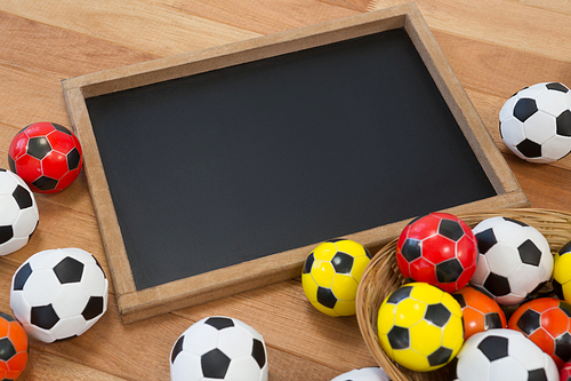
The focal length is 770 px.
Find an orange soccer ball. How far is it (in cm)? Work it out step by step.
Location: (479, 311)
Endpoints: (457, 291), (505, 327)
Apparent size = √((505 - 457)² + (327 - 291)²) = 60 px
Actual size ≈ 4.1 cm
Distance from the camera = focal length · actual size / apparent size = 770 · 4.1 / 60 = 52.6 cm
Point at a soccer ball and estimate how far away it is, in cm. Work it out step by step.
Location: (503, 358)
Endpoints: (458, 356), (554, 363)
Apparent size = √((554 - 458)² + (363 - 356)²) = 96 px
Actual size ≈ 6.0 cm
Distance from the camera = focal length · actual size / apparent size = 770 · 6.0 / 96 = 48.1 cm
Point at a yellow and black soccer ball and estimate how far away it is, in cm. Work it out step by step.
Location: (420, 326)
Endpoints: (392, 293), (449, 362)
Apparent size = √((449 - 392)² + (362 - 293)²) = 89 px
Actual size ≈ 5.7 cm
Distance from the camera = focal length · actual size / apparent size = 770 · 5.7 / 89 = 49.3 cm
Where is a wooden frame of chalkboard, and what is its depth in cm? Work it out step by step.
Location: (244, 65)
Endpoints: (90, 192), (471, 103)
Apparent size = √((471 - 90)² + (192 - 103)²) = 391 px
Actual size ≈ 33.2 cm
Distance from the camera = focal length · actual size / apparent size = 770 · 33.2 / 391 = 65.4 cm
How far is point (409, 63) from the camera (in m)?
0.709
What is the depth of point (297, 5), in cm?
77.4
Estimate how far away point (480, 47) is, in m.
0.753
